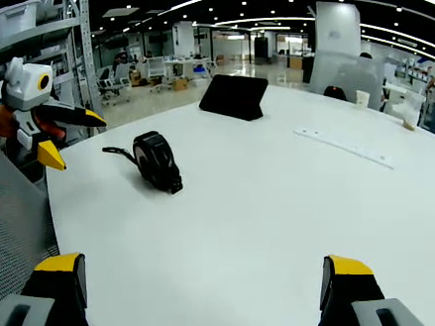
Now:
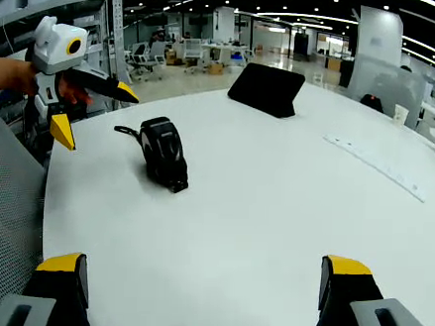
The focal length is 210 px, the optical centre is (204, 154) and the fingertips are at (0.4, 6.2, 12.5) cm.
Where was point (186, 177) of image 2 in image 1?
[180, 179]
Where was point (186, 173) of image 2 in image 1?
[180, 176]
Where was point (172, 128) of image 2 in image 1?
[162, 139]
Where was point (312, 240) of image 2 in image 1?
[300, 229]
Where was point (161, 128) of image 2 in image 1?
[153, 140]
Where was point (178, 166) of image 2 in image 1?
[172, 171]
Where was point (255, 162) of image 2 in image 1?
[235, 160]
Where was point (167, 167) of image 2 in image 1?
[163, 173]
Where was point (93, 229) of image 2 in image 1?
[98, 240]
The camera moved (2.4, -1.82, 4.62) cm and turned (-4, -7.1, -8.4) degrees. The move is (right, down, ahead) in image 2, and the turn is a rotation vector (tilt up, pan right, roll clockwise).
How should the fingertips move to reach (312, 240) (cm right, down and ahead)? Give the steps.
Same point in image 1: (300, 229)
Lens distortion: too large to triangulate
Depth by eye ≈ 21.7 cm
Right of the camera ≈ 13.2 cm
Down from the camera ≈ 10.5 cm
Offset = (right, down, depth) - fingertips = (13.2, 10.5, 21.7) - (0.4, 6.2, 12.5) = (12.8, 4.3, 9.2) cm
Would closing now pinch that exact spot? no
